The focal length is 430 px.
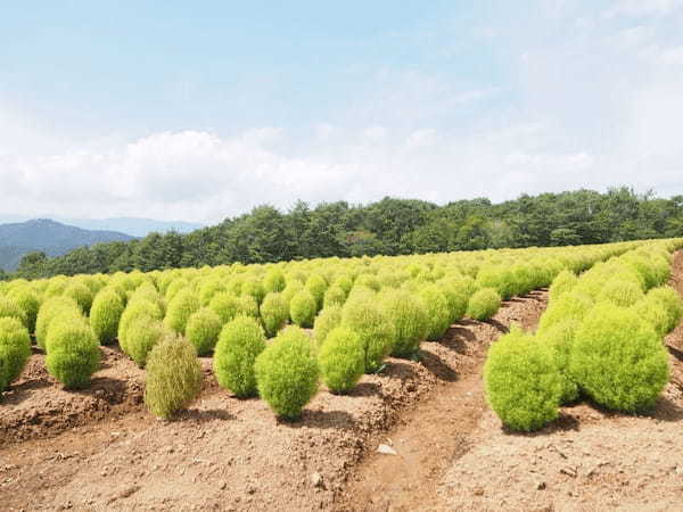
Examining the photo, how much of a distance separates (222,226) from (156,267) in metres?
19.3

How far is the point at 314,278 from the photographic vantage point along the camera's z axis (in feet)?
49.0

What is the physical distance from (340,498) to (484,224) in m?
74.2

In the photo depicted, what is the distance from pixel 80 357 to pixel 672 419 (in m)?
9.33

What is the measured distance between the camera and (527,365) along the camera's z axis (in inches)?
222

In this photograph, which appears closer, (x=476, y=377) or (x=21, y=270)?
(x=476, y=377)

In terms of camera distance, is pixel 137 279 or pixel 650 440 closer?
pixel 650 440

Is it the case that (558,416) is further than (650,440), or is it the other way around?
(558,416)

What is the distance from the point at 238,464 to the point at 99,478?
1717 mm

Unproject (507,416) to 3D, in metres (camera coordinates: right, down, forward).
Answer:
(2.22, 2.16, 5.79)

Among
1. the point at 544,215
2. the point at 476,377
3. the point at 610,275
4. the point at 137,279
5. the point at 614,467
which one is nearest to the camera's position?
the point at 614,467

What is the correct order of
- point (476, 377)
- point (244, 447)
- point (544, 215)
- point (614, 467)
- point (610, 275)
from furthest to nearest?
point (544, 215), point (610, 275), point (476, 377), point (244, 447), point (614, 467)

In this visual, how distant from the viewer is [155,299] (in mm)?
12062

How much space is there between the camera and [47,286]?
15.8 m

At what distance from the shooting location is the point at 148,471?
5.33 meters

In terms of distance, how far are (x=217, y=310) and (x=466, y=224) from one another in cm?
6911

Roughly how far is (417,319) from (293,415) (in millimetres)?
3621

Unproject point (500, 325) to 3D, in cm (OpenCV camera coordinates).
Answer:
(465, 205, 1264)

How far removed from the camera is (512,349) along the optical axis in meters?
5.76

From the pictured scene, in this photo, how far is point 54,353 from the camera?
7793mm

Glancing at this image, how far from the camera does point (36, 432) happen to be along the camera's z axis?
6.88 metres

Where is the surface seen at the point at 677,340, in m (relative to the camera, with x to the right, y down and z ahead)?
(8.20, 2.07, 10.52)

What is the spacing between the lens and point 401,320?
29.1 ft
